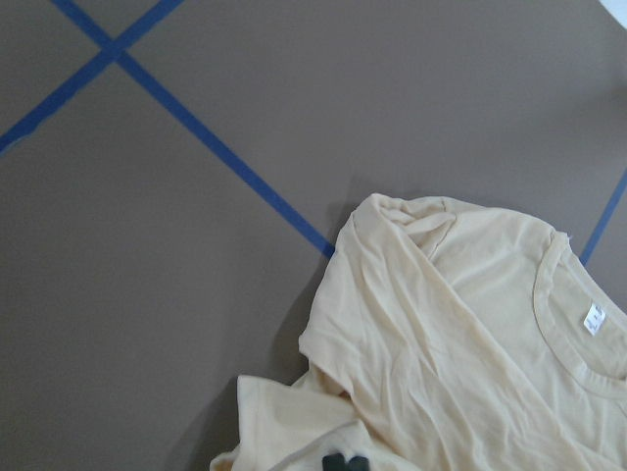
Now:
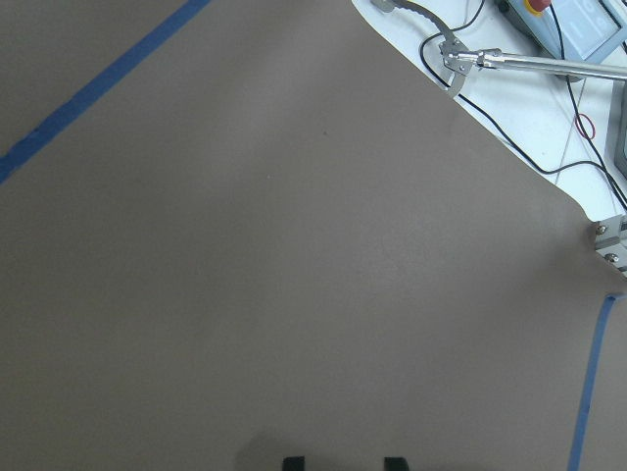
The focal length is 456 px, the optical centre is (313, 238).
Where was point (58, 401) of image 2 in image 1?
[276, 90]
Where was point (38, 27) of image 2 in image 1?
out of view
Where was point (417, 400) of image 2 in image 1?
[490, 156]
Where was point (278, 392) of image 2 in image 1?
[400, 123]
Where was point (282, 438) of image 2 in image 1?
[400, 150]
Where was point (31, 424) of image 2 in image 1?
[262, 98]
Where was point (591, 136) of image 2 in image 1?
out of view
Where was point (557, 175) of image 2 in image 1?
out of view
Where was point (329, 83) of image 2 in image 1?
out of view
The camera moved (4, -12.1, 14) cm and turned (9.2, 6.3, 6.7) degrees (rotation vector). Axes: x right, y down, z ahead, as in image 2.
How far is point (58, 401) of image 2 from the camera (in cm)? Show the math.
In image 1: (276, 90)
Lens distortion: small
Without the rotation = (276, 90) rotated by (-9.2, -6.3, -6.7) degrees = (215, 174)
Shift in y = 174 − 401 = -227 px
Pixels from centre = 174 − 238 = -64 px
Depth = (focal length × move down − pixels from centre × move ahead) / shift = (456 × (-12.1) − (-64) × 14) / (-227) = (-5517.6 − (-896)) / (-227) = -4621.6 / (-227) = 20.4 cm
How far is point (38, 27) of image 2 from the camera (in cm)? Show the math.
In image 1: out of view, so can't triangulate
Depth by eye ≈ 25.2 cm
